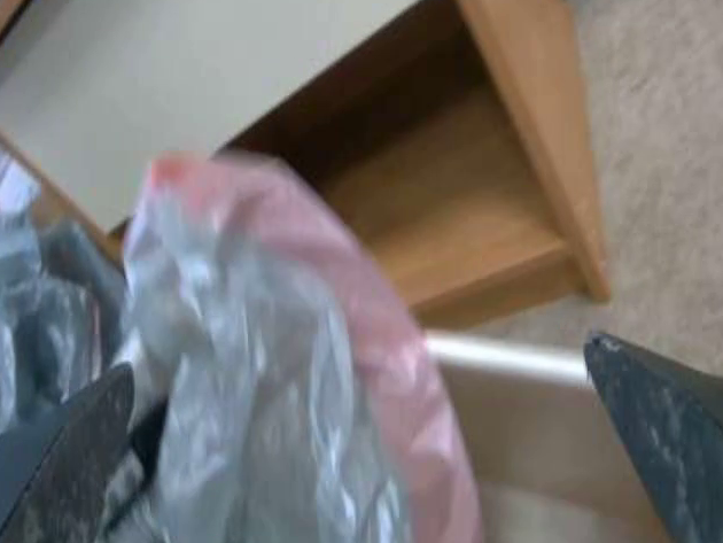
[INFO] the surface at (x=585, y=38) z distance from camera (m): 0.69
[INFO] the surface at (x=44, y=88) z-depth (m): 0.43
[INFO] nearer item, the surface at (x=592, y=121) vs the surface at (x=593, y=292): surface at (x=593, y=292)
[INFO] estimated depth of the surface at (x=413, y=224) (m): 0.61
[INFO] the surface at (x=628, y=76) distance to camera (m): 0.63
[INFO] range the surface at (x=413, y=224) to the surface at (x=405, y=264) (m): 0.04
[INFO] the surface at (x=593, y=292) to the surface at (x=592, y=121) straight line (m): 0.18
